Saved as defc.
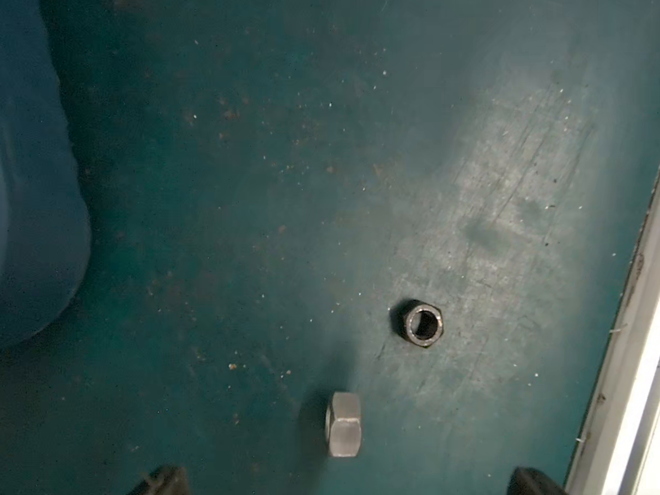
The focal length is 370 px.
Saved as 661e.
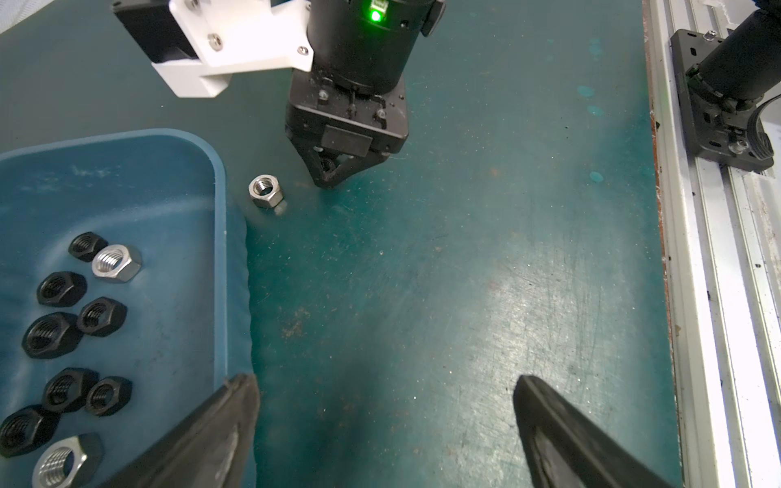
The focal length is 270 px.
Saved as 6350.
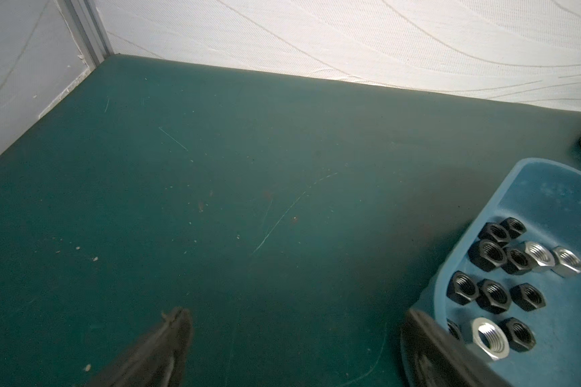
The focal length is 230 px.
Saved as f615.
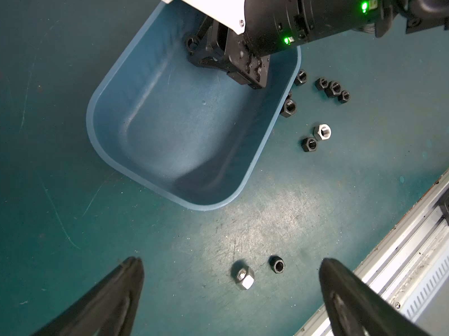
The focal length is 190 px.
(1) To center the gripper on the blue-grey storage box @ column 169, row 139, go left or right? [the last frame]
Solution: left
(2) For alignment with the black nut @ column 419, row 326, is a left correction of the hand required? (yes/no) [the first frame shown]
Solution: no
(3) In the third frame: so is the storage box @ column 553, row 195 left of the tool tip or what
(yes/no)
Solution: no
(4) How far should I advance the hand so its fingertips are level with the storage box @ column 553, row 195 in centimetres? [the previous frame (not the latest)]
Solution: around 12.5 centimetres
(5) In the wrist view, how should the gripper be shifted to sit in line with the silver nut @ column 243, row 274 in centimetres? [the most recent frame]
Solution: right: 1.5 centimetres / down: 14.9 centimetres
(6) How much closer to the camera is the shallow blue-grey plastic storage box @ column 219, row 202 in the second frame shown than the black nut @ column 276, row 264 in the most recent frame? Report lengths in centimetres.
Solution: 11.9 centimetres
